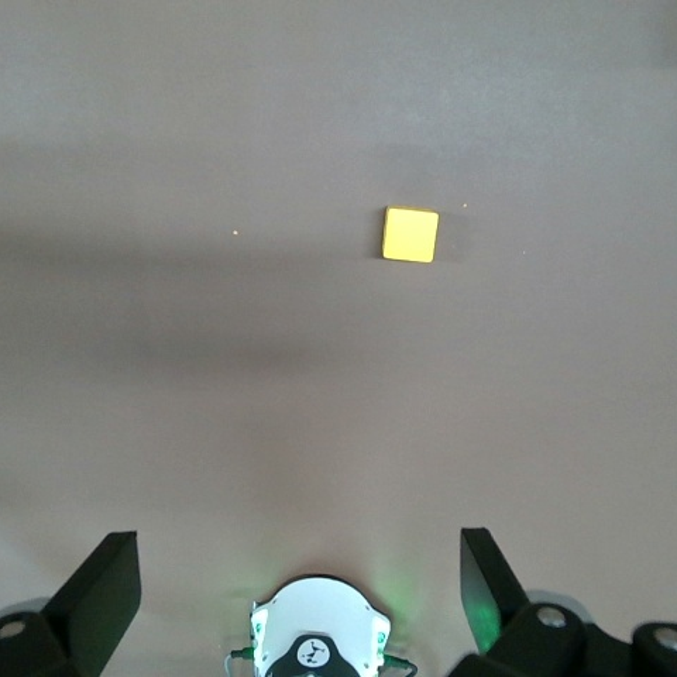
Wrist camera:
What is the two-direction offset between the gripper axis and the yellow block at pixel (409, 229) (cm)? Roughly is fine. It's 9 cm right and 13 cm up in the gripper's frame.
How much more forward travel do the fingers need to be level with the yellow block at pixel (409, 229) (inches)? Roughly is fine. Approx. 16 in.
